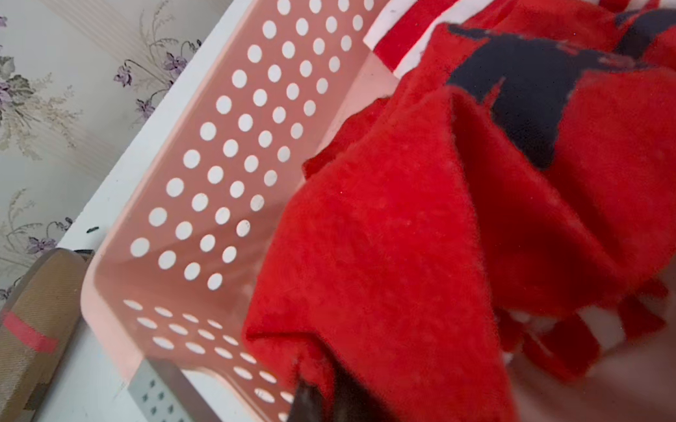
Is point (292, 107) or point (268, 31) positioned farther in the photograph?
point (292, 107)

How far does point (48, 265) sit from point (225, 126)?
200mm

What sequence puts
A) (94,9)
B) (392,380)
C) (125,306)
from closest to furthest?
(392,380) → (125,306) → (94,9)

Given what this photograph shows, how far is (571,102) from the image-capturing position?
106 mm

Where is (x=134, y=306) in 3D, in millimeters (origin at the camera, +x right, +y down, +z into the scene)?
(-87, 37, 188)

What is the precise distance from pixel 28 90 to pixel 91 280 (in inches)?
12.15

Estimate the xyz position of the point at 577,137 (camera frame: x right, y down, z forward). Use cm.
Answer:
(5.5, -1.6, 10.3)

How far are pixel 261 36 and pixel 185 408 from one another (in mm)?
161

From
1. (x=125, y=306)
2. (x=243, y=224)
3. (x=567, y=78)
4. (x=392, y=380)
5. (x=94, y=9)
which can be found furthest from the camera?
(x=94, y=9)

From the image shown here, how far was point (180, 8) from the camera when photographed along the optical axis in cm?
44.6

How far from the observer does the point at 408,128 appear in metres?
0.086

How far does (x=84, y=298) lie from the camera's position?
0.611 feet

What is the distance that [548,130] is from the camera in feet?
0.351

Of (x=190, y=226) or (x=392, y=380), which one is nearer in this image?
(x=392, y=380)

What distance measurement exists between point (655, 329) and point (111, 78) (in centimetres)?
46.9

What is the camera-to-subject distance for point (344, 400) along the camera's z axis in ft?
0.273

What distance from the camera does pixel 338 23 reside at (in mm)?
250

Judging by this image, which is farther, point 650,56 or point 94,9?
point 94,9

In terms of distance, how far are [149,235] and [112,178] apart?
227mm

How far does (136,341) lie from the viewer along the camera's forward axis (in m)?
0.160

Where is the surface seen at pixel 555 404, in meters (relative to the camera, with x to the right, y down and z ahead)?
(0.072, 0.059, 0.158)

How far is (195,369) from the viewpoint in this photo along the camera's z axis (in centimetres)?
17.1

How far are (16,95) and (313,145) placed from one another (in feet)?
1.048
